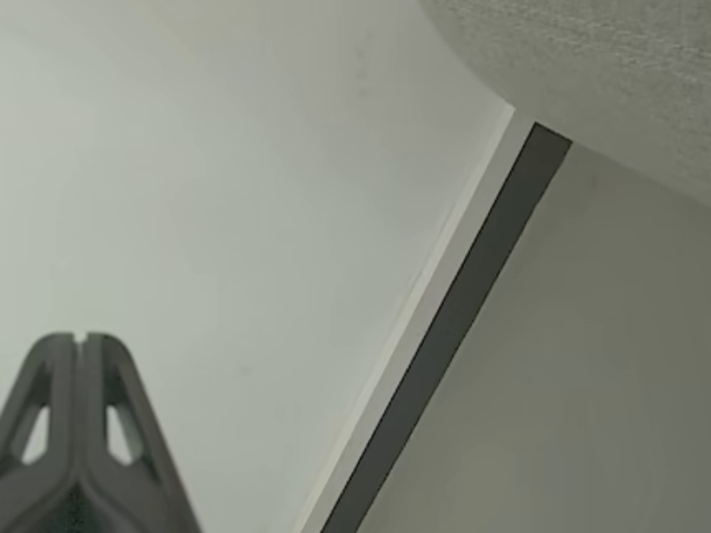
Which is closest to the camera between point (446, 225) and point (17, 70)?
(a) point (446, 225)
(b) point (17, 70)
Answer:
(b) point (17, 70)
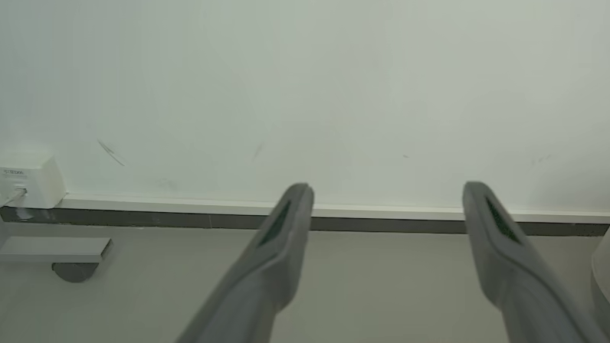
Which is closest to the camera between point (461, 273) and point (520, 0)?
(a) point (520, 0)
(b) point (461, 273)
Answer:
(a) point (520, 0)
